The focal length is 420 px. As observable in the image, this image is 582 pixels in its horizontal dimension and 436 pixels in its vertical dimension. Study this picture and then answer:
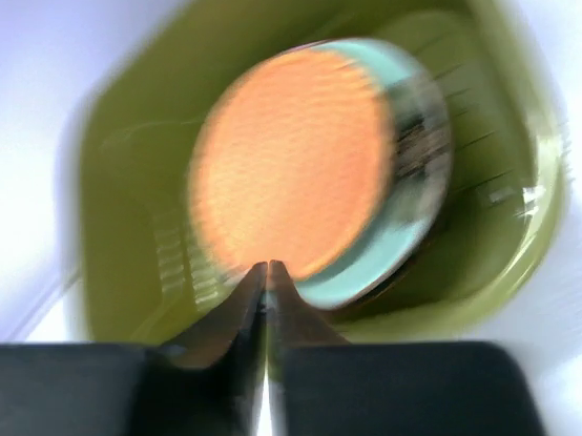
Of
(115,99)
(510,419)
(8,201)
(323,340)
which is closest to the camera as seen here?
(510,419)

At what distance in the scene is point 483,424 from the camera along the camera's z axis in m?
0.030

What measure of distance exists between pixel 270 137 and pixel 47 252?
57.8cm

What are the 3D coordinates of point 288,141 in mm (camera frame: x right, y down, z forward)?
(-2, -57, 312)

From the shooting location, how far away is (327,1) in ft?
1.159

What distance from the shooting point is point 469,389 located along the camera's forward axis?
0.032m

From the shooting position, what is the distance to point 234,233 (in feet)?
1.093

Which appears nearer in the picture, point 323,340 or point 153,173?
point 323,340

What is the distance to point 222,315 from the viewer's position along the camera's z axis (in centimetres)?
9.5

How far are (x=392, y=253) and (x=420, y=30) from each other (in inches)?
8.76

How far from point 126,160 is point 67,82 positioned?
0.129 meters

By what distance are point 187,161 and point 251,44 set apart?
0.159 meters

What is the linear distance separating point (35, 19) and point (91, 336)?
1.018ft

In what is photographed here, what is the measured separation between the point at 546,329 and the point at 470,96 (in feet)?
0.615

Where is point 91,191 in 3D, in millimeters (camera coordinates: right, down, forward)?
(-195, -26, 401)

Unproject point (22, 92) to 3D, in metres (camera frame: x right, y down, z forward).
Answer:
(-0.300, -0.140, 0.453)

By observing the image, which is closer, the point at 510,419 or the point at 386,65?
the point at 510,419

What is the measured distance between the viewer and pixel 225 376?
0.175 ft

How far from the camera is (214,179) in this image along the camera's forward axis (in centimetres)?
35.5

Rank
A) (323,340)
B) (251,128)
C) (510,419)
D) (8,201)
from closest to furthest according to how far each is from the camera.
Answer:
1. (510,419)
2. (323,340)
3. (251,128)
4. (8,201)

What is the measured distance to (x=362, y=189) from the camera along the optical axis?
10.46 inches

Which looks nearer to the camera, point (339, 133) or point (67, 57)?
point (339, 133)

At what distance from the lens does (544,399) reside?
296 mm
